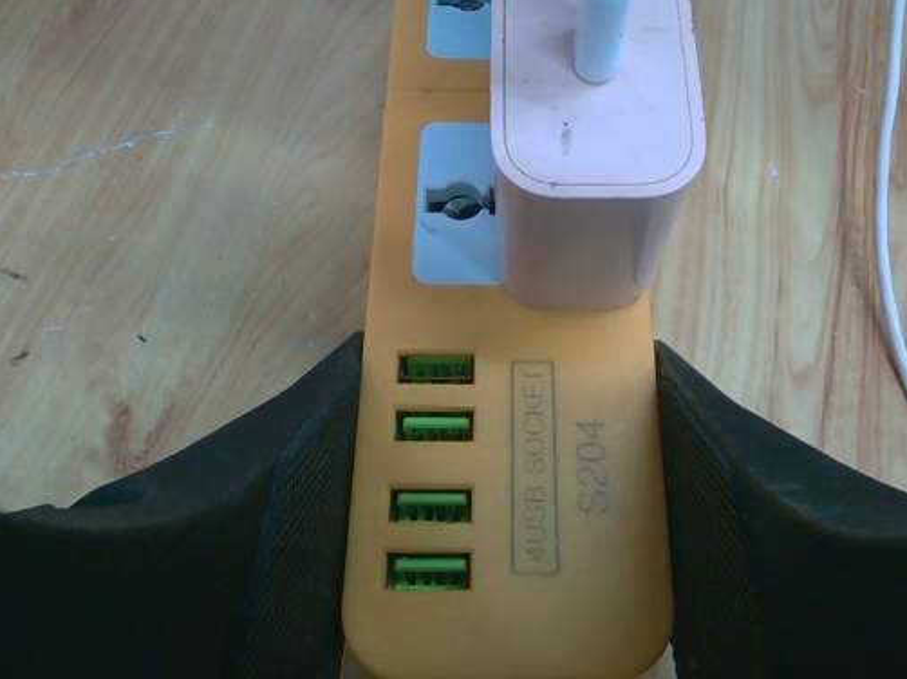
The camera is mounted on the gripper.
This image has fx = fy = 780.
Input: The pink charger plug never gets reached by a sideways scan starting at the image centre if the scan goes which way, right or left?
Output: left
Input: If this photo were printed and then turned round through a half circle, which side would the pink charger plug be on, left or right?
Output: left
